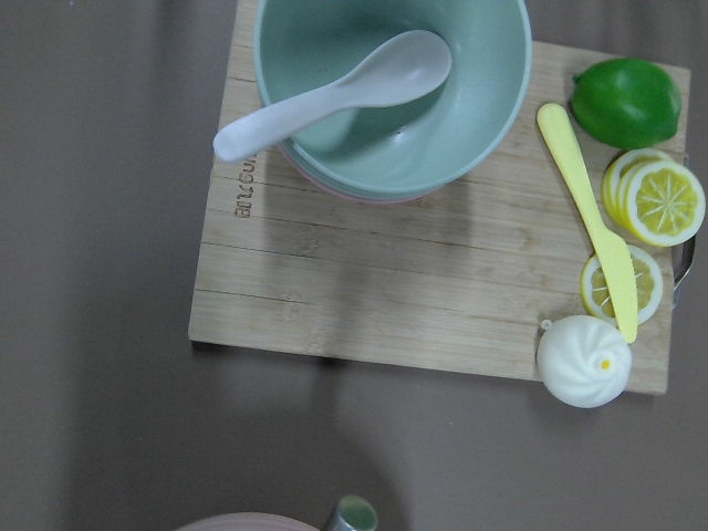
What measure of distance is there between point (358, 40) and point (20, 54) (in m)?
0.233

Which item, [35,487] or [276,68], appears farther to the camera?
[35,487]

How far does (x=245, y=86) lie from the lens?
0.345m

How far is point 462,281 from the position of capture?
1.153 ft

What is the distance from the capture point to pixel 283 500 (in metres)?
0.341

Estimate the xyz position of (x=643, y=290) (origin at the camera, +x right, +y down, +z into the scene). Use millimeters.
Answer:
(201, 19, 358)

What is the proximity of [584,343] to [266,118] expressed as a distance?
237 millimetres

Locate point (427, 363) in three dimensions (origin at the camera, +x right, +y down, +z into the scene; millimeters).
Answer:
(49, 67, 347)

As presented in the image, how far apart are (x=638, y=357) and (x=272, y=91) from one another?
0.304 metres

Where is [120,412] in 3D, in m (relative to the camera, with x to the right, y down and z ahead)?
(-0.154, 0.097, 0.335)

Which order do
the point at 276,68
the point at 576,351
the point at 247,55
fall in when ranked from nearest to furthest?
the point at 276,68, the point at 576,351, the point at 247,55

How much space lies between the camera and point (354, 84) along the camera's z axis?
26.8 centimetres

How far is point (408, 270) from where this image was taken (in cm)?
34.8

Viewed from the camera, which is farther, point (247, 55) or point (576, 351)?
point (247, 55)

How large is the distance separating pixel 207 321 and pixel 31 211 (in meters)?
0.138

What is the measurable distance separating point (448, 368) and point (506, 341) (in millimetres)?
44

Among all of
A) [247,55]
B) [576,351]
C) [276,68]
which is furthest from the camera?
[247,55]

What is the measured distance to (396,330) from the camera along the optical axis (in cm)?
34.6

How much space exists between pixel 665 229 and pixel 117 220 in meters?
0.372

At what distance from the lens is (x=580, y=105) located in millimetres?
347

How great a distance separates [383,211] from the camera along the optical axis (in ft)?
1.144

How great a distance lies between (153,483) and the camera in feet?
1.098
